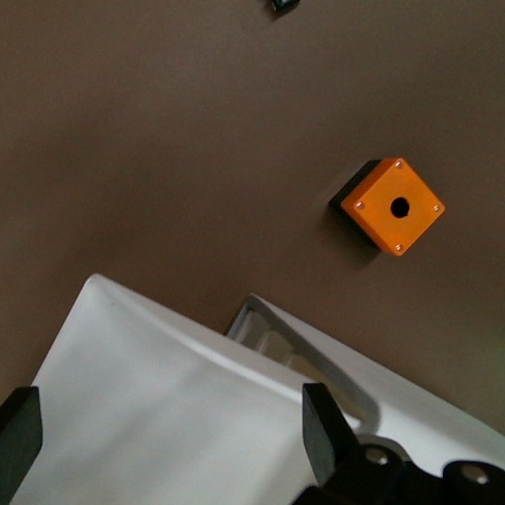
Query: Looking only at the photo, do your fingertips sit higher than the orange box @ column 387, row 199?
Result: No.
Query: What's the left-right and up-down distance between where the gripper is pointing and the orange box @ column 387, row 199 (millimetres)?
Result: Right 205mm and up 57mm.
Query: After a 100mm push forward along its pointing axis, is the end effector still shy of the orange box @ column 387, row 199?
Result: Yes.
